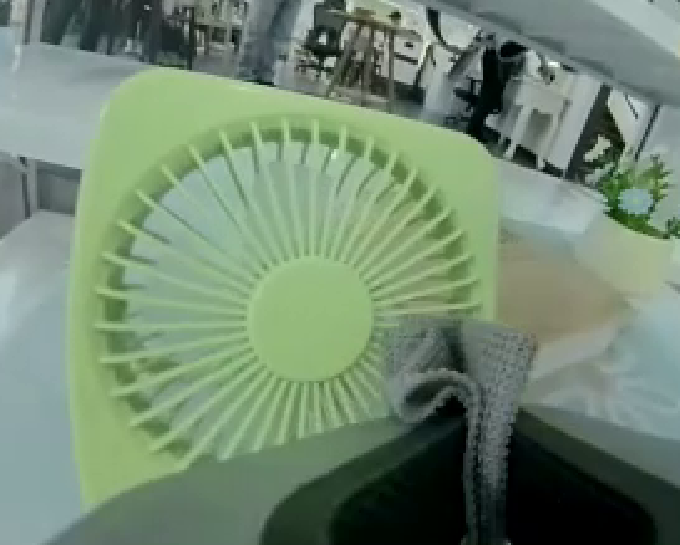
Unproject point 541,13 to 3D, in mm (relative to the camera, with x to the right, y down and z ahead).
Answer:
(348, -494, 529)

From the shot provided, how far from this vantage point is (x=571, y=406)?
0.668 ft

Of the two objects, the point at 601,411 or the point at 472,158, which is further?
the point at 601,411

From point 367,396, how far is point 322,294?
38mm

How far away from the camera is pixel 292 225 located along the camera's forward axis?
0.360 feet

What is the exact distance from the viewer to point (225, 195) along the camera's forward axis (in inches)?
4.15

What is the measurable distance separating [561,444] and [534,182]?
3.086 feet

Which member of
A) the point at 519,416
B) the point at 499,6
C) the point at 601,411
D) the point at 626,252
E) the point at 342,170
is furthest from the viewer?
the point at 499,6

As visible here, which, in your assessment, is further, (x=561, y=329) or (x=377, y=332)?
(x=561, y=329)

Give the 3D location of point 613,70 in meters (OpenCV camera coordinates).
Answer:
(0.740, -0.576, 0.761)

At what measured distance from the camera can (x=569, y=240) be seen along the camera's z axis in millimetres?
487

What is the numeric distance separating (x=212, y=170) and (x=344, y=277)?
4.7 centimetres

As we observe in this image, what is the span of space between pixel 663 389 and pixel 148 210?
1.114 ft

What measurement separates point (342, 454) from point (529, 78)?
3792 millimetres

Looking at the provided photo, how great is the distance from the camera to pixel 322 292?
0.368 ft

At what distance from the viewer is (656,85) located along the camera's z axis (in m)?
0.66

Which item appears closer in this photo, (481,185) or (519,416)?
(519,416)

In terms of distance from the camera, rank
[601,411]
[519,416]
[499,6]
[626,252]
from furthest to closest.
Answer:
[499,6]
[626,252]
[601,411]
[519,416]

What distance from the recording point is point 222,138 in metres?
0.10

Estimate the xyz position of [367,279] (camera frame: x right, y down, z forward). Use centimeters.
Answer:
(0.8, 0.2, 11.5)

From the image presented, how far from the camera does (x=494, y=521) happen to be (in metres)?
0.09

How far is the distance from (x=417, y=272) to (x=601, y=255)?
36.5 centimetres

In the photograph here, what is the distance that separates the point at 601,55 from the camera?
0.65 meters
